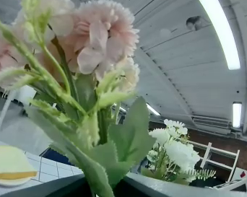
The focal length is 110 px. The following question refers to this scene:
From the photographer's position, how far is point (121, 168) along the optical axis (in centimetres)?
7.8

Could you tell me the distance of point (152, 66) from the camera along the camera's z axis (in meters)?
2.672

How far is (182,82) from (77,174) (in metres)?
3.128

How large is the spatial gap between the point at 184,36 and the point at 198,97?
1.957 meters

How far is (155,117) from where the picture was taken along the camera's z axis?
4.269 meters

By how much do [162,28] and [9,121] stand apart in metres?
4.643

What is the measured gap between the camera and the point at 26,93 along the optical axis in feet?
10.238

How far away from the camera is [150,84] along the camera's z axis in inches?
137.82

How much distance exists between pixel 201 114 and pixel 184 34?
9.978ft

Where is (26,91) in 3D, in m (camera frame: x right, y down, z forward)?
(-3.529, -0.426, 3.114)

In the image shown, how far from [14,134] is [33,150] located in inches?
31.38

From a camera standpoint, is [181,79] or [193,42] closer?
[193,42]

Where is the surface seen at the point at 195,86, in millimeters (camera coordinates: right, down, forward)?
(1874, -348, 2678)

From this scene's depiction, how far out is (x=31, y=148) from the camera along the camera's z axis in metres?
2.067

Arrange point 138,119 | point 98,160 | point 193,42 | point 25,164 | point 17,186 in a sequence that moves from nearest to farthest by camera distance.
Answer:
point 98,160, point 138,119, point 17,186, point 25,164, point 193,42

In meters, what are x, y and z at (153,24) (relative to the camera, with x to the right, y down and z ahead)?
(0.546, -1.289, 1.793)

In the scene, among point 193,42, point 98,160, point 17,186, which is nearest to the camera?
point 98,160

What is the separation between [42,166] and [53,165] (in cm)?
5.3

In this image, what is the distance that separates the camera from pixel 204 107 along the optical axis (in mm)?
3162

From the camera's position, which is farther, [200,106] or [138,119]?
[200,106]

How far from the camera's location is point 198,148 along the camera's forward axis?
349.1cm

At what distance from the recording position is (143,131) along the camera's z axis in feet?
0.309
